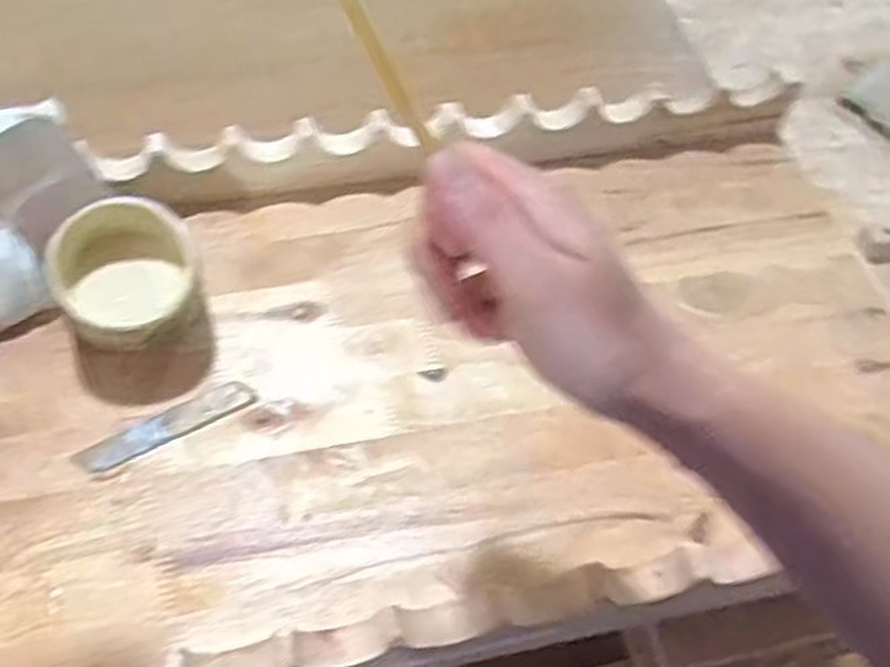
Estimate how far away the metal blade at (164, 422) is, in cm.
49.1
